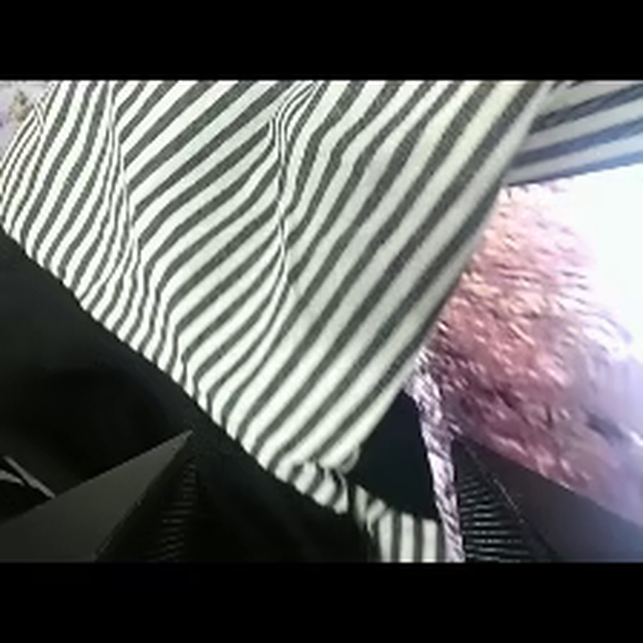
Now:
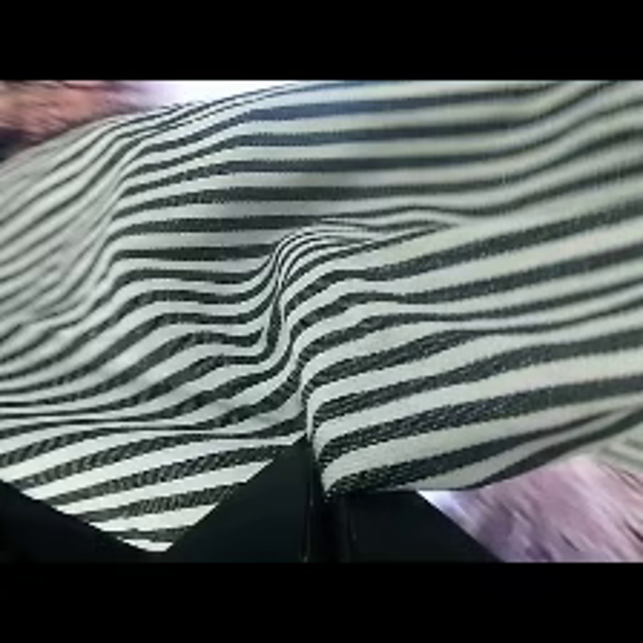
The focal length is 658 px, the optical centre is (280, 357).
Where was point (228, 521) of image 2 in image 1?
on the gripper
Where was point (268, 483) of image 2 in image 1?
on the gripper
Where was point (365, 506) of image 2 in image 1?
on the gripper
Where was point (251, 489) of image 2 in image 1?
on the gripper
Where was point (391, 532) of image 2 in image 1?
on the gripper
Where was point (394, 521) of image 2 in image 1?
on the gripper
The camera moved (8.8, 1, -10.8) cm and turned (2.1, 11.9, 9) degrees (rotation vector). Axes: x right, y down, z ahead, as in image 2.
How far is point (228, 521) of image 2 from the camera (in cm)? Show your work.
In image 1: it moves with the camera, so can't triangulate
Depth by eye ≈ 11.8 cm
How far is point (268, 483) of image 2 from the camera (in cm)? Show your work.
In image 1: it moves with the camera, so can't triangulate
Depth by eye ≈ 13.6 cm
